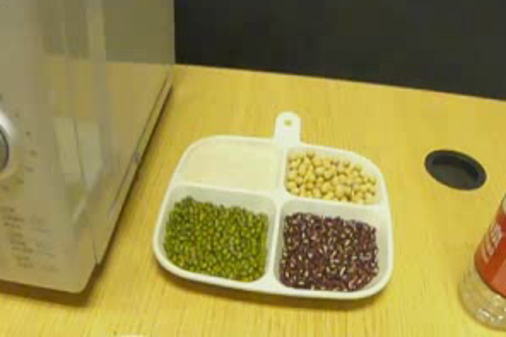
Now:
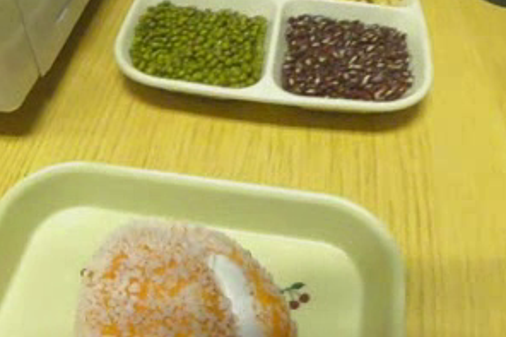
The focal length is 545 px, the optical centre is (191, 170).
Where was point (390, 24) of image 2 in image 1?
[363, 220]
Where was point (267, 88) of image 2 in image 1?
[269, 281]
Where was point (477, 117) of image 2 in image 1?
[426, 293]
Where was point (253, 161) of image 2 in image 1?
[257, 335]
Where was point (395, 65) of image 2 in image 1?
[366, 257]
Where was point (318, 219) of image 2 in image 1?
out of view
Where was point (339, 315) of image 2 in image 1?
out of view
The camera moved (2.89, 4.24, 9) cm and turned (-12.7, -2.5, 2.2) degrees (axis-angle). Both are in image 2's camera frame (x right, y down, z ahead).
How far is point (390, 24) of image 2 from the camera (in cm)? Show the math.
In image 1: (363, 220)
Lens distortion: too large to triangulate
Depth ≈ 27.8 cm
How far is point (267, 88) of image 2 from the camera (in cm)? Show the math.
In image 1: (269, 281)
Lens distortion: too large to triangulate
Depth ≈ 23.9 cm
